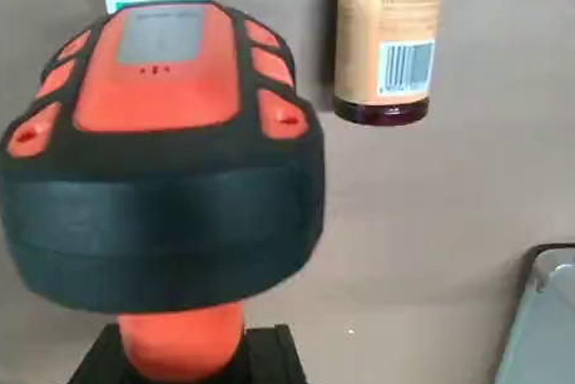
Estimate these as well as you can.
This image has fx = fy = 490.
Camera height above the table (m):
0.242
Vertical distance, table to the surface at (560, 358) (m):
0.050
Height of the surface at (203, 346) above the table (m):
0.166
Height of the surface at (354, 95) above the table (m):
0.034
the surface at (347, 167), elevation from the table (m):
0.000
